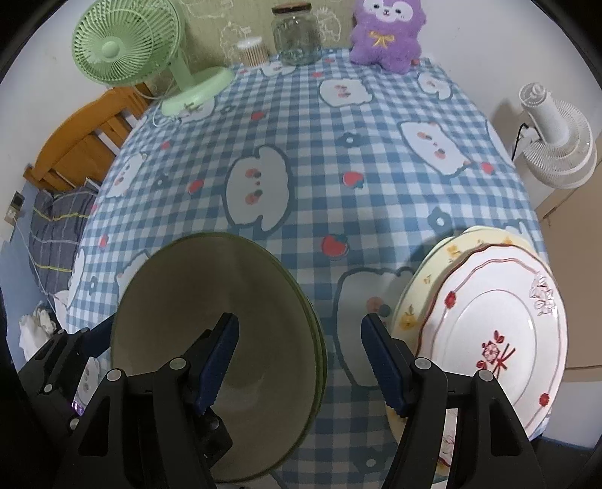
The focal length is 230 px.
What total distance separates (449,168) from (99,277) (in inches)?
18.86

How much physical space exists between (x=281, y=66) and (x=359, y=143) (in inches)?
11.47

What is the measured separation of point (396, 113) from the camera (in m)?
0.256

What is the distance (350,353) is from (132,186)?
0.377m

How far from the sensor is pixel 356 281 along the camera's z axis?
0.190 m

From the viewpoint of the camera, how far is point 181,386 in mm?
64

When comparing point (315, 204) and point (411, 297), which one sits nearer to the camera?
point (411, 297)

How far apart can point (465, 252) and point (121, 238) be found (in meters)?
0.388

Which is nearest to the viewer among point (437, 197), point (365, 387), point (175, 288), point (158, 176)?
point (175, 288)

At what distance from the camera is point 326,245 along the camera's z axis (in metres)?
0.206

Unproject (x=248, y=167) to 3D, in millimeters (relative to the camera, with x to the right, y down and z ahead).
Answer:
(-59, -106, 252)

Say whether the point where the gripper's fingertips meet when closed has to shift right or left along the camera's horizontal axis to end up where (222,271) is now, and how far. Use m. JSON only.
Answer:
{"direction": "left", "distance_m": 0.043}

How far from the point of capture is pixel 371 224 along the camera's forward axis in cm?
20.6

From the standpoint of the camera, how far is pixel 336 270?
7.74 inches

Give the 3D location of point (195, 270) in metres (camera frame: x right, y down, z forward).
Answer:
(-0.060, 0.007, 0.124)

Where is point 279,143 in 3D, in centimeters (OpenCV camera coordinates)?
(-2.4, -14.1, 26.0)

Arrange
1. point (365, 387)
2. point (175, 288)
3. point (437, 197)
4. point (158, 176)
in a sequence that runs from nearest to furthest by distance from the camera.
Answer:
point (175, 288) → point (365, 387) → point (437, 197) → point (158, 176)

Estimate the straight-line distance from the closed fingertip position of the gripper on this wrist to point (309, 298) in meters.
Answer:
0.064

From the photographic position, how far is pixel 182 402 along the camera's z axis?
0.181ft

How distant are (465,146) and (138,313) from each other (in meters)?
0.388

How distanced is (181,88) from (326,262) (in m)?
0.463

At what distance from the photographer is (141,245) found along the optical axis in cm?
24.1

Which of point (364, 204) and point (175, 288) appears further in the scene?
point (364, 204)

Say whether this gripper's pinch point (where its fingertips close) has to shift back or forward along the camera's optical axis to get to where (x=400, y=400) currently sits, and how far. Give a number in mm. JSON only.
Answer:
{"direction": "back", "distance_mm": 68}

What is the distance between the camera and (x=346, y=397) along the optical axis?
16.0 cm

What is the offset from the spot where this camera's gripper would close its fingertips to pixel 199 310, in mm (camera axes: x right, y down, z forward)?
(-62, -4, 2)

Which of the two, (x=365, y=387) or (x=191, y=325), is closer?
(x=191, y=325)
